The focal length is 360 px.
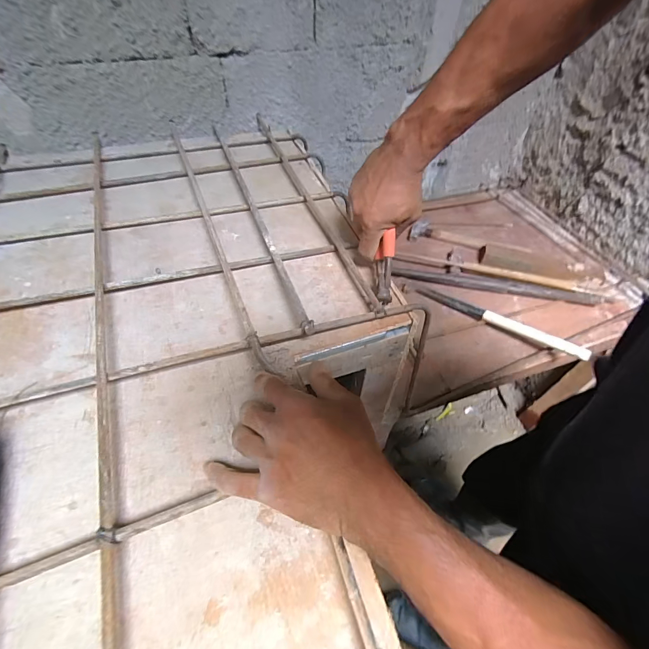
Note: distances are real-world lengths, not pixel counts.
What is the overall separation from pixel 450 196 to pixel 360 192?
32.90 inches

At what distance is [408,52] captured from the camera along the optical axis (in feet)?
2.68

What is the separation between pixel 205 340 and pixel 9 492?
221mm

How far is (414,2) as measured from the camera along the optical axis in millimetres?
745

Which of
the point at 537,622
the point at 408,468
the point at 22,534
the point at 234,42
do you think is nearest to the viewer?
the point at 537,622

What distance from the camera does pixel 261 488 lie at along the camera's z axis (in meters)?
0.29

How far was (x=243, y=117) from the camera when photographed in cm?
79.6

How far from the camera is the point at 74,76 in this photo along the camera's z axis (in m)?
0.66

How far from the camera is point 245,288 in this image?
1.628 ft

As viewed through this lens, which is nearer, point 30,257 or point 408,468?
point 30,257

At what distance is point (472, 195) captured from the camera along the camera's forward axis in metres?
1.18

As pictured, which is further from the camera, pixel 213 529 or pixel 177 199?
pixel 177 199

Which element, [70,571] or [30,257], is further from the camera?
[30,257]

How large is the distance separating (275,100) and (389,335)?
2.052 feet

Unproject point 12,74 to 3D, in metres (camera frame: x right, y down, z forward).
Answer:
(-0.534, -0.427, 0.620)

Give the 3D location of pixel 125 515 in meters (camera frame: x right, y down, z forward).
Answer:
(-0.172, 0.166, 0.315)

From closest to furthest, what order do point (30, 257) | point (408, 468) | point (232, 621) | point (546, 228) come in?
point (232, 621), point (30, 257), point (546, 228), point (408, 468)

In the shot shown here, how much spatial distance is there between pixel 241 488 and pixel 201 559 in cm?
6.9

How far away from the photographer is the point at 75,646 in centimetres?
25.9

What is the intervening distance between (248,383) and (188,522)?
14.2 centimetres

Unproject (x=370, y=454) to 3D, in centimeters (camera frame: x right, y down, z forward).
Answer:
(3.6, 10.1, 28.3)

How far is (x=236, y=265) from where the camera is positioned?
1.649 ft

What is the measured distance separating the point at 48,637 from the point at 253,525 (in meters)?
0.15
